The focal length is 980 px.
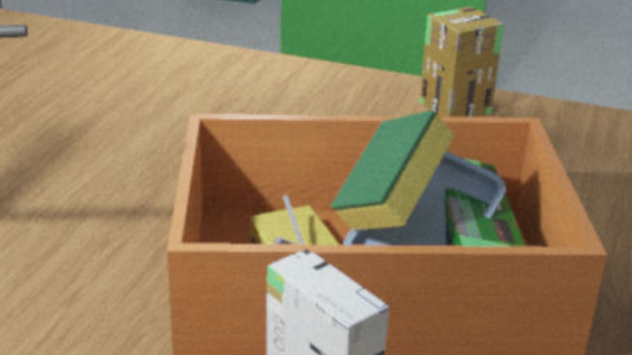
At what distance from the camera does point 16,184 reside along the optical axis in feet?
3.77

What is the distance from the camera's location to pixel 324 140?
106.8 cm

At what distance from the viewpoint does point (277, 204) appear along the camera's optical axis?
1108 mm

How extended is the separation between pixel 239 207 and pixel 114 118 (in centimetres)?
29.1

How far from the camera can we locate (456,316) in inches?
34.71

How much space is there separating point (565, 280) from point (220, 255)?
0.30 metres

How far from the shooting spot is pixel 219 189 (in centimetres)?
109.6

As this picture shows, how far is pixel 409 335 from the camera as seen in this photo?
891 millimetres

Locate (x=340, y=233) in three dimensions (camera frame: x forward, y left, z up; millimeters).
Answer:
(1077, -26, -62)

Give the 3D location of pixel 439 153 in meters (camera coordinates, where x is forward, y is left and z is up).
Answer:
(0.925, -0.116, 0.023)

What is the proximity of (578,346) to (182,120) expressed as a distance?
0.63 m

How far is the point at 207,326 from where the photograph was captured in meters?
0.88

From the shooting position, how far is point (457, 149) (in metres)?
1.08

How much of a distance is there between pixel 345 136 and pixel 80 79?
0.51 meters

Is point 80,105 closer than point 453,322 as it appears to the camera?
No
